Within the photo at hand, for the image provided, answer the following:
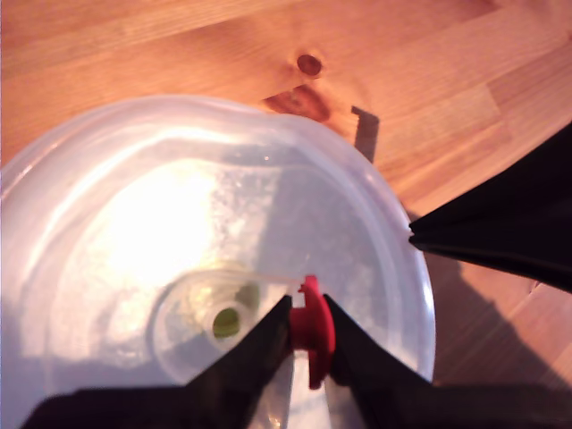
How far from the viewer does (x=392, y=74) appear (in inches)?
10.43

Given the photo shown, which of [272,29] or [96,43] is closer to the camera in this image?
[96,43]

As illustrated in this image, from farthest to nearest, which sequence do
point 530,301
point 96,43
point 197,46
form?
point 530,301 → point 197,46 → point 96,43

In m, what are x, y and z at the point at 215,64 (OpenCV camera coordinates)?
(-0.042, -0.084, 0.215)

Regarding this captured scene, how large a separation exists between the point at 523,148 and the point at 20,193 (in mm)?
315

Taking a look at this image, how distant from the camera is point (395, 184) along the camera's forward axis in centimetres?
25.0

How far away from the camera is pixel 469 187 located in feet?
0.901

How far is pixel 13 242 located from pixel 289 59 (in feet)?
0.545

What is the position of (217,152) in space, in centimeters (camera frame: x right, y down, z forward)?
(-3.7, -3.3, 18.9)

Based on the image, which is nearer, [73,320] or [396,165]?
[73,320]

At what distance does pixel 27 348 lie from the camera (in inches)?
5.82

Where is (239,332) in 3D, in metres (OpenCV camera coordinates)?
(-0.026, 0.050, 0.184)

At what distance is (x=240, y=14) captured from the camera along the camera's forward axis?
22.7 centimetres

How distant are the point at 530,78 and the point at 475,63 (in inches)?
2.36

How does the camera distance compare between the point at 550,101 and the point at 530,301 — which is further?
the point at 550,101

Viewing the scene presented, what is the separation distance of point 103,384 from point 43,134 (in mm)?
107

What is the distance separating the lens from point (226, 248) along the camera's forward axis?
187 millimetres

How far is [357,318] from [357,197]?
6.2 cm

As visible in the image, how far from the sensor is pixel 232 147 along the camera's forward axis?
19.1 centimetres

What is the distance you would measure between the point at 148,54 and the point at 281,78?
0.071 meters

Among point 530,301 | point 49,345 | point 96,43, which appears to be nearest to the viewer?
point 49,345

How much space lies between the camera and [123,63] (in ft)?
0.642

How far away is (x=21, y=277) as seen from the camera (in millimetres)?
150
